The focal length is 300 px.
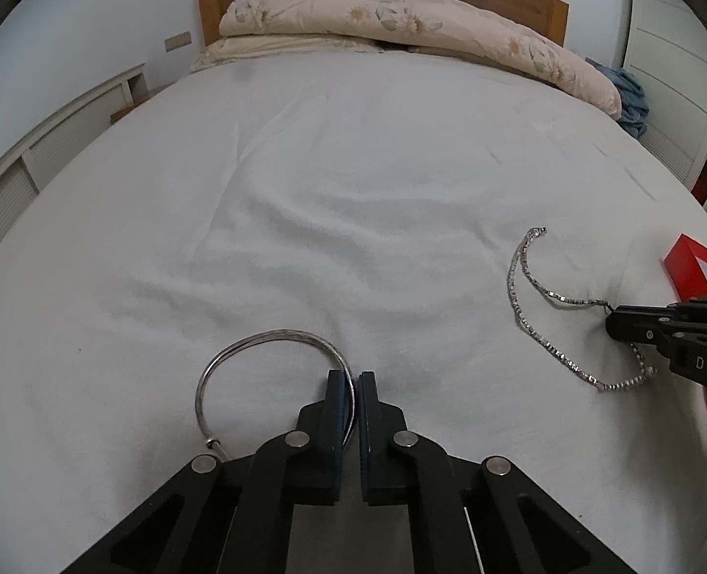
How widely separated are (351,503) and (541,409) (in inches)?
3.51

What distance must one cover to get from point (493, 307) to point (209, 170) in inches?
9.81

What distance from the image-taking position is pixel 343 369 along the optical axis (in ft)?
0.393

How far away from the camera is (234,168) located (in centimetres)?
23.0

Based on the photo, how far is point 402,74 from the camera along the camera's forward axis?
1.676 feet

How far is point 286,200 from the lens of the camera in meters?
0.194

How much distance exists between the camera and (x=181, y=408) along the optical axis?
0.348 feet

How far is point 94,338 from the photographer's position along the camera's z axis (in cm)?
12.6

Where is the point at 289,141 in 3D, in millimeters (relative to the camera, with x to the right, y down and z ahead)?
(-61, -142, 261)

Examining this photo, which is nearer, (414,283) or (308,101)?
(414,283)

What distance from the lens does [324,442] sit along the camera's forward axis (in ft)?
0.241

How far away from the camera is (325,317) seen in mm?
136

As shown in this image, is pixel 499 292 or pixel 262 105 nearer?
pixel 499 292

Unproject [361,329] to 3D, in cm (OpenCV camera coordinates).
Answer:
(0.3, 1.9, 13.2)

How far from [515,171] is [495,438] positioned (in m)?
0.237

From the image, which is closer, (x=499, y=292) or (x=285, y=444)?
(x=285, y=444)

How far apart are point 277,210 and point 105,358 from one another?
0.141 metres

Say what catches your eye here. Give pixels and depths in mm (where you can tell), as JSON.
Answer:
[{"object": "thin open silver bangle", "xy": [264, 338]}, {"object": "white bedsheet", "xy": [344, 191], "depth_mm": 200}]
